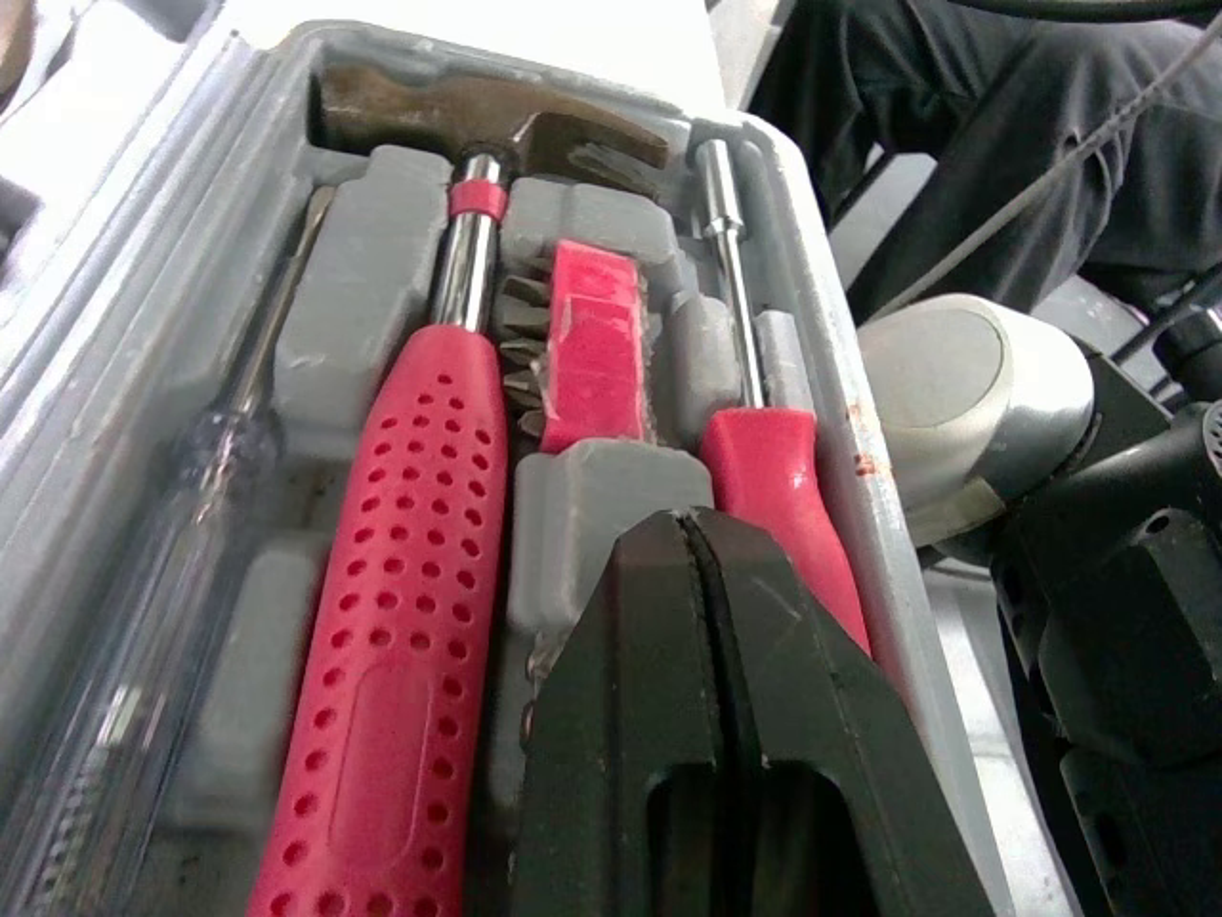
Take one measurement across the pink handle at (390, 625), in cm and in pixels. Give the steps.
Real size ≈ 1.9 cm
Endpoints: (317, 618), (488, 636)
Apparent size = √((488 - 317)² + (636 - 618)²) = 172 px
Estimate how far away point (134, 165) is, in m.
0.11
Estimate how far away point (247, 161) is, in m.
0.12
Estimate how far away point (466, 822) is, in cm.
8.2
